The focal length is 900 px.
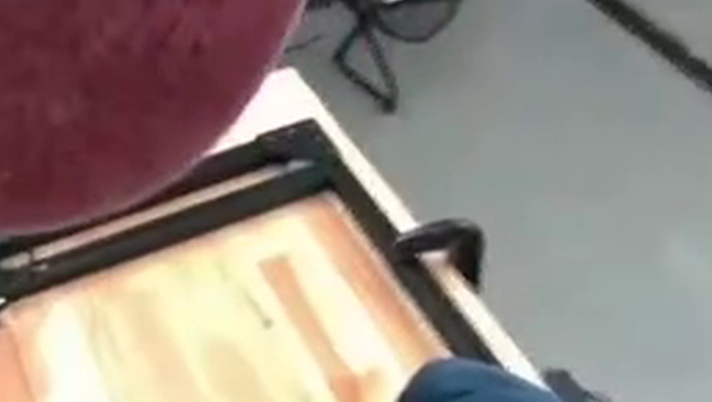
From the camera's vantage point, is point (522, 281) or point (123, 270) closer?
point (123, 270)

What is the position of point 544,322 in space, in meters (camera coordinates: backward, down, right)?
(-1.842, 0.242, 0.355)

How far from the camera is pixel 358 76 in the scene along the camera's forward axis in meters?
2.429

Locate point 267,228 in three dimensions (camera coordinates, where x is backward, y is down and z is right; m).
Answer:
(-0.792, 0.024, -0.079)

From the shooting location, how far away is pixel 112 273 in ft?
2.470

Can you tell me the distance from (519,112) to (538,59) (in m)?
0.214

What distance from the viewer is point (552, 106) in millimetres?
2327

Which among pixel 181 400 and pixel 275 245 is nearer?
pixel 181 400

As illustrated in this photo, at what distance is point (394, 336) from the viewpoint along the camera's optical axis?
706 mm

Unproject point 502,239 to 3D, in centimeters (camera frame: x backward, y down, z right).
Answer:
(-201.0, 8.7, 29.8)

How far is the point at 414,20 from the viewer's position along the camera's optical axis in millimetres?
2566

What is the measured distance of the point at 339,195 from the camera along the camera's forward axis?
0.820 m

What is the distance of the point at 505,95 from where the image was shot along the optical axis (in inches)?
93.25

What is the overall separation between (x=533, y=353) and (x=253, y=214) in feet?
3.612

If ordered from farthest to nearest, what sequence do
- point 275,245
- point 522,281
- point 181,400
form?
point 522,281 → point 275,245 → point 181,400

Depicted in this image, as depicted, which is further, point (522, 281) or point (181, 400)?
point (522, 281)

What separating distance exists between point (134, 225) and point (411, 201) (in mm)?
1349

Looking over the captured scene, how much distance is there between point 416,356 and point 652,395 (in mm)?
1155

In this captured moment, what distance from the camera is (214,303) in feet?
2.394

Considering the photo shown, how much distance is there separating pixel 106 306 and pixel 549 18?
2075mm

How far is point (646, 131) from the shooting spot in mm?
2257

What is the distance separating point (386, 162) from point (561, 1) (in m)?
0.790

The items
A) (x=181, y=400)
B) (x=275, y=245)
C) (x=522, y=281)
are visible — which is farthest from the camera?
(x=522, y=281)
